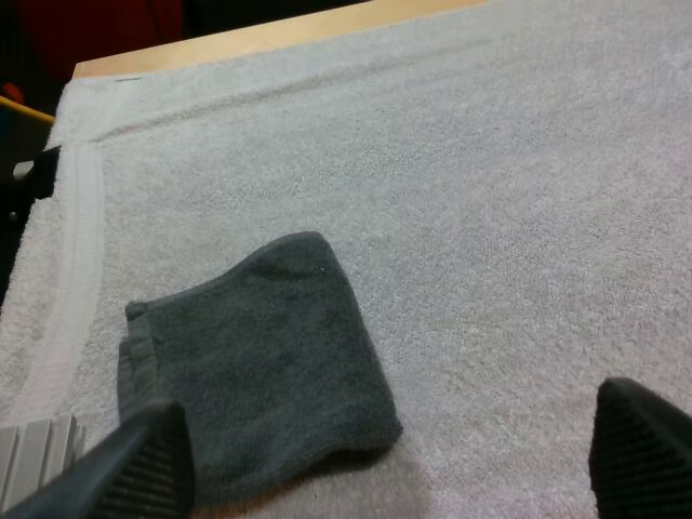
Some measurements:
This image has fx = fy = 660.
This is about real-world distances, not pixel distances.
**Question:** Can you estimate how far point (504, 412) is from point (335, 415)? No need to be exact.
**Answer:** 8 cm

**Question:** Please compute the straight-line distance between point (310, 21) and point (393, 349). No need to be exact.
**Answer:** 39 cm

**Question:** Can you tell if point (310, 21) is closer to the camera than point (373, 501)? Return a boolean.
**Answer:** false

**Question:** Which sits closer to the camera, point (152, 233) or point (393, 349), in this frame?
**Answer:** point (393, 349)

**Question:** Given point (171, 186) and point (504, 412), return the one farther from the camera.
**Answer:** point (171, 186)

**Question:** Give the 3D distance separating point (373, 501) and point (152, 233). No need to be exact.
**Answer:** 24 cm

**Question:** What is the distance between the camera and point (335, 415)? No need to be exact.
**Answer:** 30 cm

